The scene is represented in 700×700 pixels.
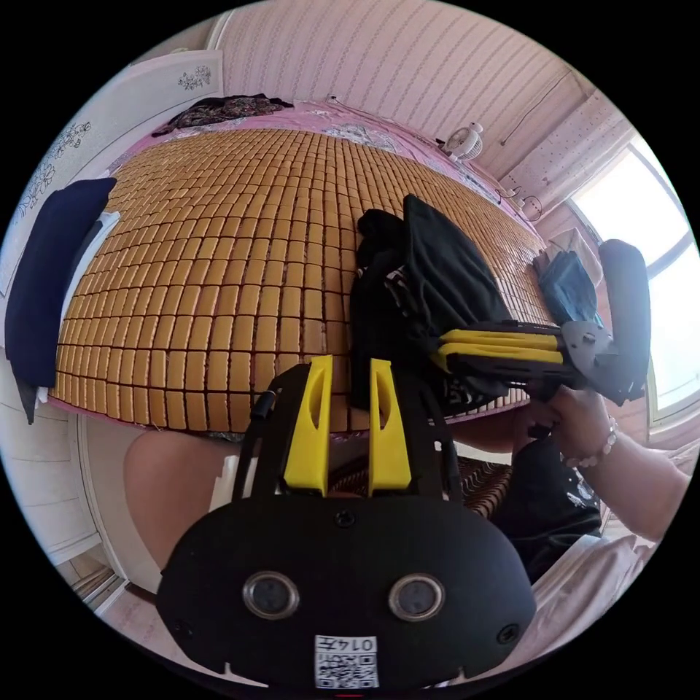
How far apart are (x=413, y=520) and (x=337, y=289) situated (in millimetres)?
242

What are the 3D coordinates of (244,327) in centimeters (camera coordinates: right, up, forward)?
(-11.4, 3.0, 19.7)

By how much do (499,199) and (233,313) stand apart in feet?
4.55

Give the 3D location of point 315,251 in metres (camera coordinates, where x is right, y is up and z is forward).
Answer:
(-0.052, 0.140, 0.253)

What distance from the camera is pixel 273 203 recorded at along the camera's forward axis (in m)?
0.26

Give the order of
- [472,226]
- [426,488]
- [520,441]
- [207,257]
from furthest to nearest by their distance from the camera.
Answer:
[472,226], [520,441], [207,257], [426,488]

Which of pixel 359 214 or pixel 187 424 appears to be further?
pixel 359 214

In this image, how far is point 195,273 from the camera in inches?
7.67

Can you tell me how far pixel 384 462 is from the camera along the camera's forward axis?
0.216 ft

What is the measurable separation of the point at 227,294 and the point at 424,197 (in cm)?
53.2

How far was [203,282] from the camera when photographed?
0.20 m

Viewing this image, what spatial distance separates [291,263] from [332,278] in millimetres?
55

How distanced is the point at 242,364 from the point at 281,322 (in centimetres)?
5.9

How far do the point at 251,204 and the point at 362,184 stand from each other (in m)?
0.25

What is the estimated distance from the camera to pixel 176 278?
0.18 meters

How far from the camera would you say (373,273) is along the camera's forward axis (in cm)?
23.3

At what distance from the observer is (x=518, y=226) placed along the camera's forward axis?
0.70m

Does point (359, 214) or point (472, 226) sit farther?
point (472, 226)

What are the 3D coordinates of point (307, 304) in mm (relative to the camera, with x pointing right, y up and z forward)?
(-53, 59, 226)

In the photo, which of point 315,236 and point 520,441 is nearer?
point 315,236

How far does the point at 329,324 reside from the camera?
22.8 cm

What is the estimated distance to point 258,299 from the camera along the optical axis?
21.2cm

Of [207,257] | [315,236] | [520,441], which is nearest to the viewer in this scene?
[207,257]
